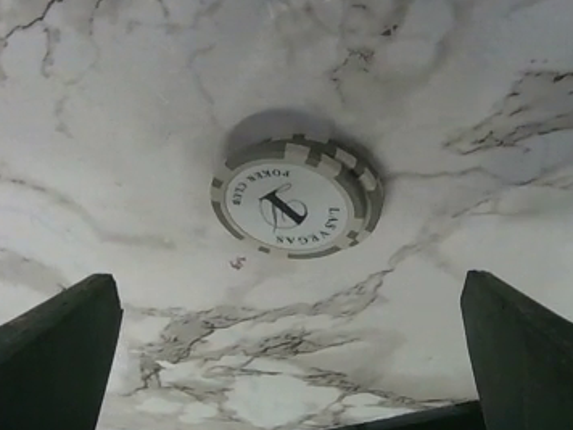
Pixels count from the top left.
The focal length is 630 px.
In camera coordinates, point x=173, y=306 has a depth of 23 centimetres.
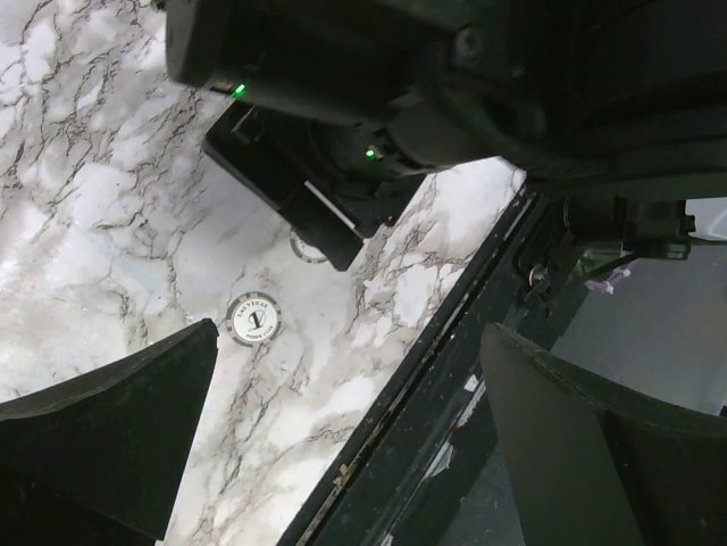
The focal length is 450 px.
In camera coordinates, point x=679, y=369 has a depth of 61 centimetres.
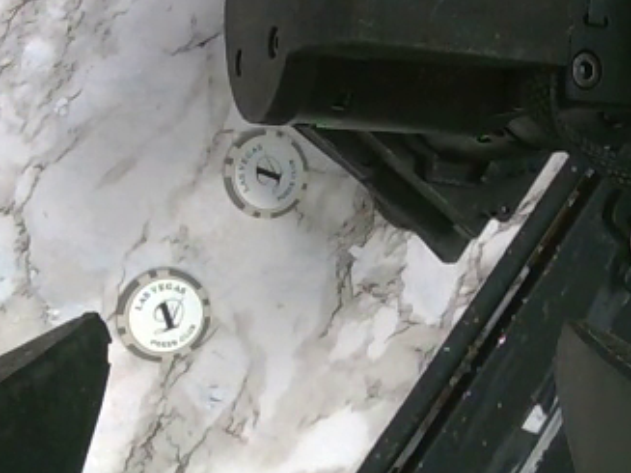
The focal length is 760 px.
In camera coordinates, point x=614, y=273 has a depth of 44 centimetres.
